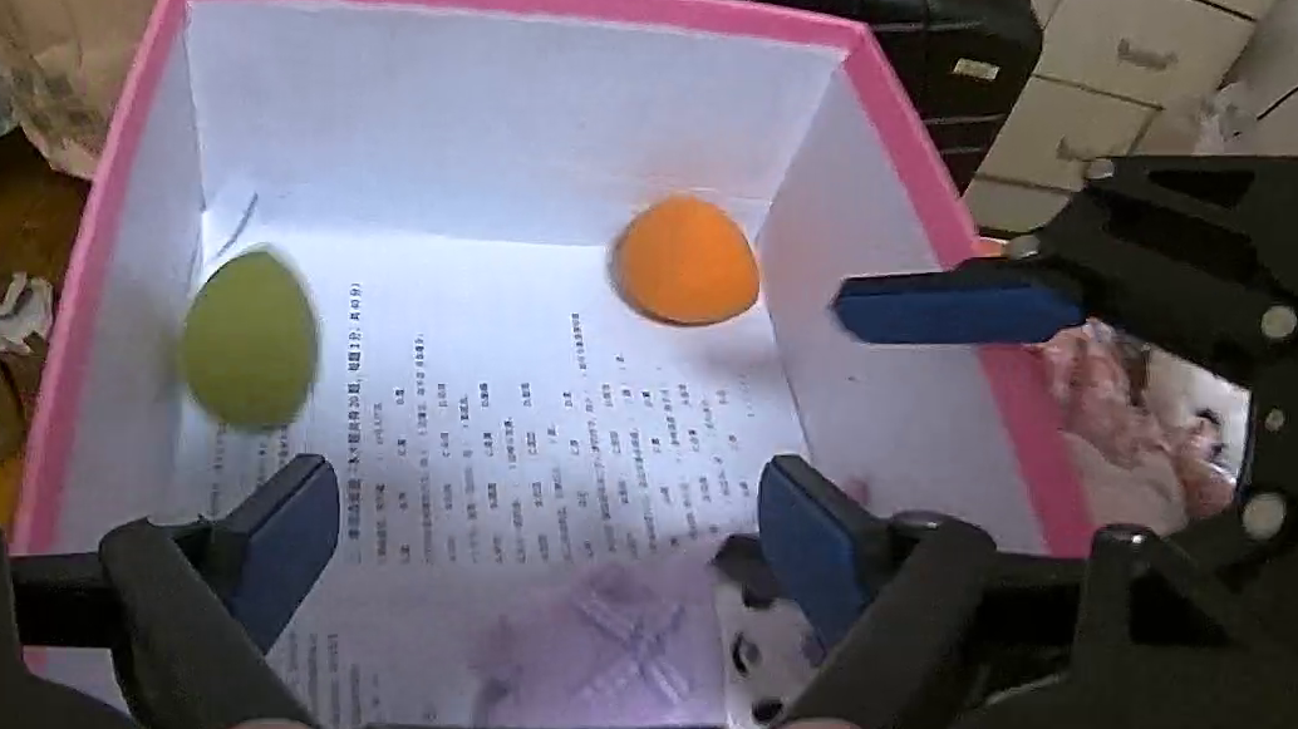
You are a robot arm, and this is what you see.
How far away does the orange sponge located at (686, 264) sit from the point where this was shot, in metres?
approx. 0.296 metres

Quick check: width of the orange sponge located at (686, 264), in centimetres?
approx. 4.5 centimetres

